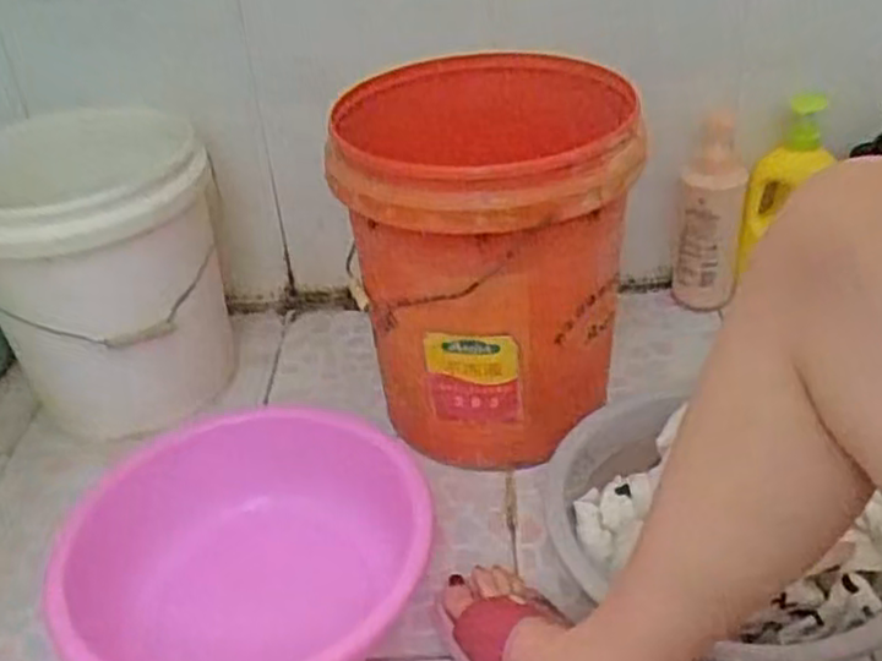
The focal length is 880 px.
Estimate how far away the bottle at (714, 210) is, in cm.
114.1
